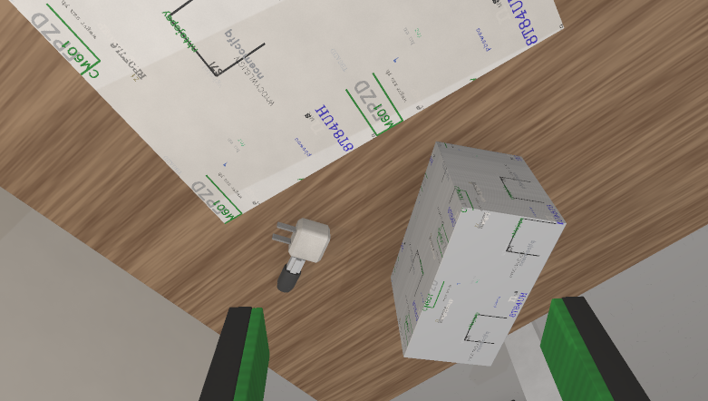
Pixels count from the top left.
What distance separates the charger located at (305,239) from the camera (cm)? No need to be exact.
42 cm
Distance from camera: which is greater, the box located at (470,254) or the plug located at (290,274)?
the plug
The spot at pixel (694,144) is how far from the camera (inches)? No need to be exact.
16 in
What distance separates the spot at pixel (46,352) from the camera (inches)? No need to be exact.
24 in
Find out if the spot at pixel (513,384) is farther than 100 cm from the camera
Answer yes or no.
yes
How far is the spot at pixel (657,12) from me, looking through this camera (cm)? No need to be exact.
35 cm
